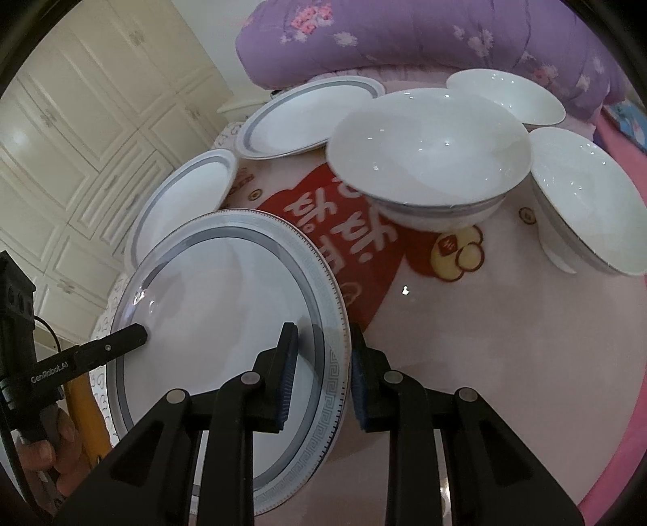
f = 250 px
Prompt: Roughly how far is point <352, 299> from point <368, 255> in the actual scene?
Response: About 3.4 cm, straight-line.

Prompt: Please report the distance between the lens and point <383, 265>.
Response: About 16.5 cm.

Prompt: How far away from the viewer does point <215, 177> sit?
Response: Close to 28.6 cm.

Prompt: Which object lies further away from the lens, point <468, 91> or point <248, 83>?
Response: That would be point <248, 83>.

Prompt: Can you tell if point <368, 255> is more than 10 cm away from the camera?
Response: Yep.

